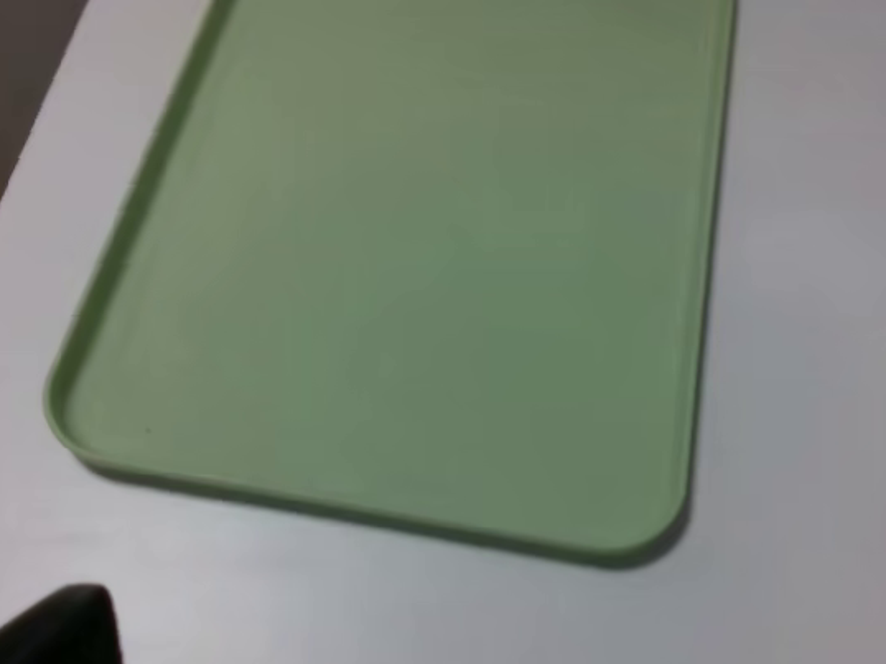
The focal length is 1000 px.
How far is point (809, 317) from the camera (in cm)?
45.2
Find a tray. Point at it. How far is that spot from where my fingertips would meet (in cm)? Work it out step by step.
Where the fingertips would meet: pixel (518, 645), depth ≈ 12.4 cm
Tray: pixel (396, 292), depth ≈ 44.3 cm
Ahead = object depth − fingertip depth = 44.3 − 12.4 = 31.9 cm
Right of the fingertips ≈ -4.6 cm
Down from the fingertips ≈ -7.9 cm
Total distance = √(ahead² + right² + down²) = √(31.9² + (-4.6)² + (-7.9)²) = 33.2 cm
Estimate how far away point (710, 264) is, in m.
0.462
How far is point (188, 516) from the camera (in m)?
0.393
